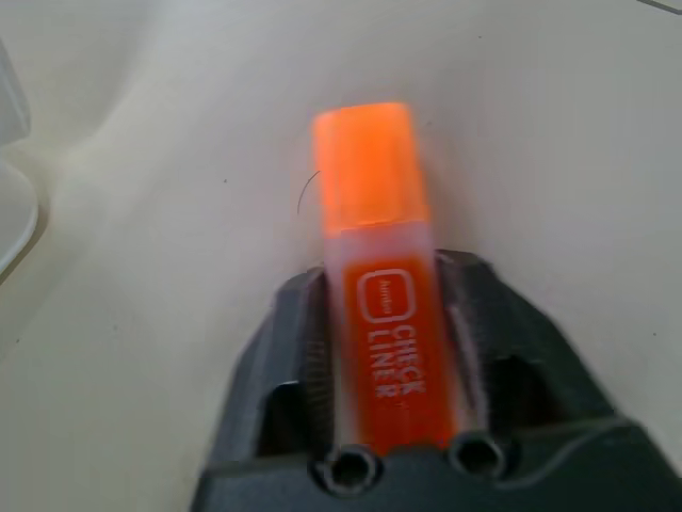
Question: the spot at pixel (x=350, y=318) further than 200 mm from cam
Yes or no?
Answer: No

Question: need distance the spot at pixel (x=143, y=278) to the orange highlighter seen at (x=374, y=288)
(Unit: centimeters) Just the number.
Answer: 6.0

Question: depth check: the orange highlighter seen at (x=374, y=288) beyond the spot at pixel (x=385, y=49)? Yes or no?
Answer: No

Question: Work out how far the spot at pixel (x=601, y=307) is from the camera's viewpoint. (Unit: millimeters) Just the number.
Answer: 101

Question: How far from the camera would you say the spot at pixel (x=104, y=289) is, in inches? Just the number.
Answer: 4.2

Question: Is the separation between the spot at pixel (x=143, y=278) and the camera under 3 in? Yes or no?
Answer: No

